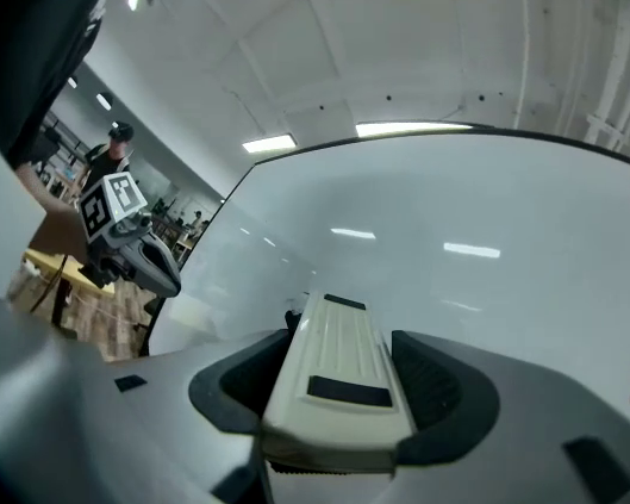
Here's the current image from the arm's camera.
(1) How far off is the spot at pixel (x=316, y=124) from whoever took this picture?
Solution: approximately 9.1 ft
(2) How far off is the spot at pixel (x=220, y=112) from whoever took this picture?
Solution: approximately 9.1 ft
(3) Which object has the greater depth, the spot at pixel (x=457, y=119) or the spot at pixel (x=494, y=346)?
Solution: the spot at pixel (x=457, y=119)
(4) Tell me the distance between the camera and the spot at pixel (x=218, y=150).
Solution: approximately 11.5 ft
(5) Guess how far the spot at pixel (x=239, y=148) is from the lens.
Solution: approximately 12.3 ft
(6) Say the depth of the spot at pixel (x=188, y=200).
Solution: approximately 17.8 ft
